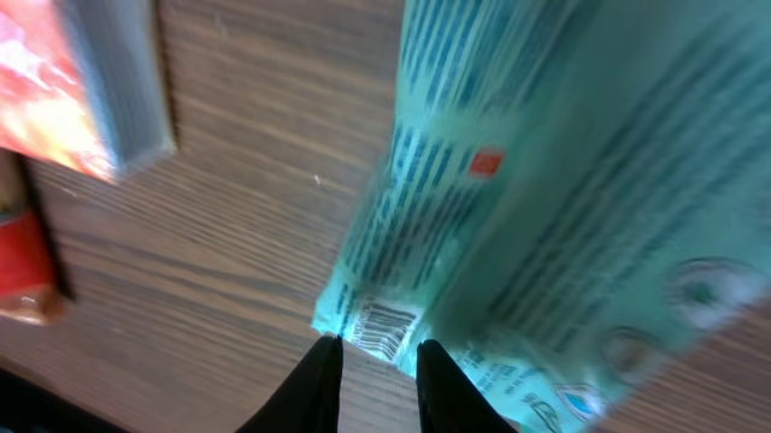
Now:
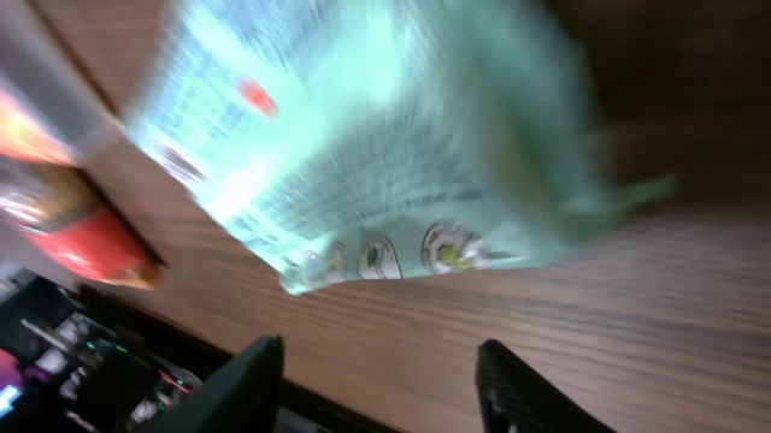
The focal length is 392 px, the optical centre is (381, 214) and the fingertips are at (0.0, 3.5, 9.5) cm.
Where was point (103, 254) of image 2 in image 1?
[4, 274]
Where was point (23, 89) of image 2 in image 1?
[99, 69]
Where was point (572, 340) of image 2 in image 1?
out of view
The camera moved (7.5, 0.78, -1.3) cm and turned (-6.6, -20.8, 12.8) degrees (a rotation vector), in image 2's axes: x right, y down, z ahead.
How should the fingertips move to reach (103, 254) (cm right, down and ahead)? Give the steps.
In image 1: (4, 274)
Lens distortion: small
Without the rotation = (4, 274) rotated by (6.6, 20.8, -12.8) degrees = (229, 270)
Shift in x = 229 - 103 = 126 px
Pixels from centre = 229 - 381 = -152 px
Depth = (focal length * move right - pixels from centre * move ahead) / shift = (392 * 7.5 - (-152) * (-1.3)) / 126 = (2940 - 197.6) / 126 = 2742.4 / 126 = 21.8 cm
Right of the camera: about -15.7 cm
Down from the camera: about 2.2 cm
Offset = (right, down, depth) - fingertips = (-15.7, 2.2, 21.8) - (0.0, 3.5, 9.5) = (-15.7, -1.3, 12.3) cm
Between the fingers? no
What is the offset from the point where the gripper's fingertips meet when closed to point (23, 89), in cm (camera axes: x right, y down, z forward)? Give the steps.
In image 1: (99, 69)
Lens distortion: small
Without the rotation = (99, 69) rotated by (6.6, 20.8, -12.8) degrees = (245, 90)
Shift in x = 245 - 23 = 222 px
Pixels from centre = 245 - 381 = -136 px
Depth = (focal length * move right - pixels from centre * move ahead) / shift = (392 * 7.5 - (-136) * (-1.3)) / 222 = (2940 - 176.8) / 222 = 2763.2 / 222 = 12.4 cm
Right of the camera: about -11.5 cm
Down from the camera: about -4.0 cm
Offset = (right, down, depth) - fingertips = (-11.5, -4.0, 12.4) - (0.0, 3.5, 9.5) = (-11.5, -7.5, 2.9) cm
Between the fingers? no
